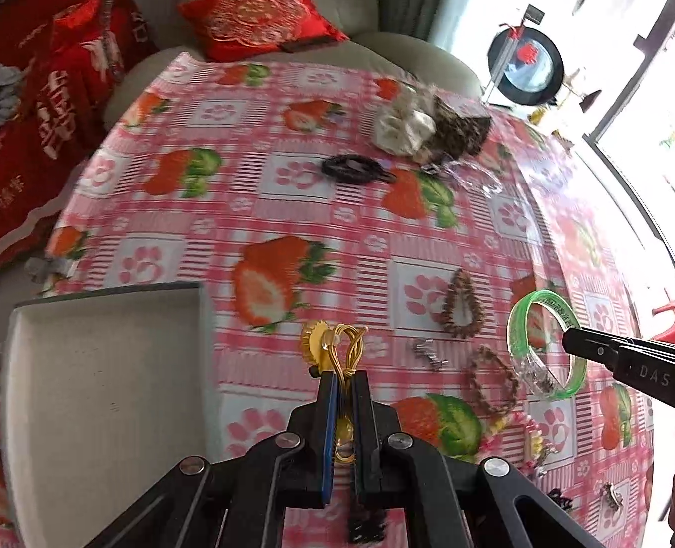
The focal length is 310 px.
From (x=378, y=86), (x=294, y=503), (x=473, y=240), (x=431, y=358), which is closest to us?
(x=294, y=503)

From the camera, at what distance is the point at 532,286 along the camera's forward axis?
11.00 inches

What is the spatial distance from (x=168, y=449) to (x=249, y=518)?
17.7cm

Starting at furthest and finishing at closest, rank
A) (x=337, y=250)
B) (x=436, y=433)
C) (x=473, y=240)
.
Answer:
(x=473, y=240), (x=337, y=250), (x=436, y=433)

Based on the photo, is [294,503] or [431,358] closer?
[294,503]

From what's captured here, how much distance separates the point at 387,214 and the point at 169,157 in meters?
0.257

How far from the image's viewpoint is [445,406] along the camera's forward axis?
0.694 feet

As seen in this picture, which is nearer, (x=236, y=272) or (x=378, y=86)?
(x=236, y=272)

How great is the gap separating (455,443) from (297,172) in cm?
29.1

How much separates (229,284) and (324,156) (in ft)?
0.584

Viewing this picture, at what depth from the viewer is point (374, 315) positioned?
0.791 feet

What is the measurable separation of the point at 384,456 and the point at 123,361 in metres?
0.217

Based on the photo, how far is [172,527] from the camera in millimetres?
38

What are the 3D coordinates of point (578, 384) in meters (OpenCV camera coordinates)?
(0.173, 0.075, 0.160)

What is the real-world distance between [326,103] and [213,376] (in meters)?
0.370

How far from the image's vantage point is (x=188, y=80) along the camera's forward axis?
39.4 cm

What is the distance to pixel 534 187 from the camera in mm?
370

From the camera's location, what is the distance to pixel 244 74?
416 mm

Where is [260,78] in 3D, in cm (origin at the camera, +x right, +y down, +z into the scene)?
(-12.4, -31.7, 41.3)

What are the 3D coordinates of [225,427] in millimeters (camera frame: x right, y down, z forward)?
(-79, 105, 185)

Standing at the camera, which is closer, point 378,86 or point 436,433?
point 436,433

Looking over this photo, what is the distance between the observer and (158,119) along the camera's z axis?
0.341m

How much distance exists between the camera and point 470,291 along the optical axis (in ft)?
0.837
